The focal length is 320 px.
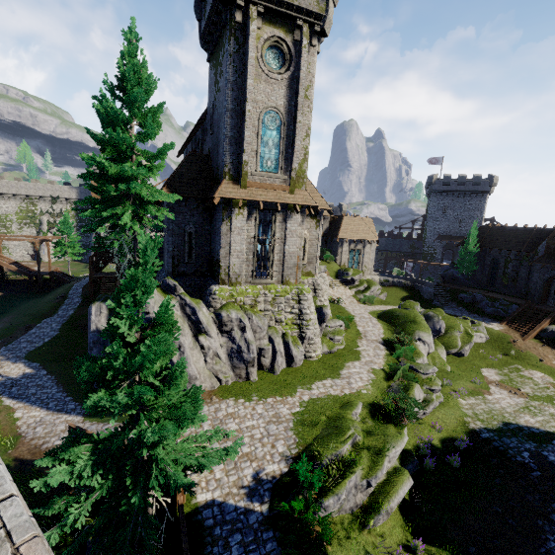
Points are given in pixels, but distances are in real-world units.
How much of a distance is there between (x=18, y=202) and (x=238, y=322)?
2785 inches

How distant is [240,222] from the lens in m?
20.2

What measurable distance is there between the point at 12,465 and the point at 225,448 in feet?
39.4

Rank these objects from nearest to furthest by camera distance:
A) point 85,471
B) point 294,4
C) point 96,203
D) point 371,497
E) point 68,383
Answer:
point 85,471
point 371,497
point 96,203
point 294,4
point 68,383

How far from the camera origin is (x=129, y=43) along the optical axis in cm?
1517

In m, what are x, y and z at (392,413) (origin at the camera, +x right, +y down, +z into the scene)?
(6.01, 7.11, 16.55)

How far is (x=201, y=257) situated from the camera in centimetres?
2283

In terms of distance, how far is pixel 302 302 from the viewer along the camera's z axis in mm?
22328

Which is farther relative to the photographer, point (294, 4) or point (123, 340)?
point (294, 4)

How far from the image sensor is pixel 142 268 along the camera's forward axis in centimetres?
913

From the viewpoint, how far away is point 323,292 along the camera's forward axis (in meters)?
26.5

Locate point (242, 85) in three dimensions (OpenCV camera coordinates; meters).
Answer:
(-2.11, -11.56, 19.04)

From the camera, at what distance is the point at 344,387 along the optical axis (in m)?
19.3

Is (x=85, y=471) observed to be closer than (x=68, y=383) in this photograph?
Yes

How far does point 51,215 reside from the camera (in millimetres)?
67011

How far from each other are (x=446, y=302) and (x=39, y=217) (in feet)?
257

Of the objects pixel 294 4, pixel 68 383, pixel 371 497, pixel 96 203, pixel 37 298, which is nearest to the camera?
pixel 371 497

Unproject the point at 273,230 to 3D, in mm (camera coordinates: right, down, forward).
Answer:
(-299, -3160, 21455)

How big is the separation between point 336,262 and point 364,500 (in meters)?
34.8

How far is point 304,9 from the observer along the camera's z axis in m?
18.9

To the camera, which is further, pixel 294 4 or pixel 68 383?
pixel 68 383

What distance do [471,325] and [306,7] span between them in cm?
3243

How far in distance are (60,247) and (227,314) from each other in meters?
47.3
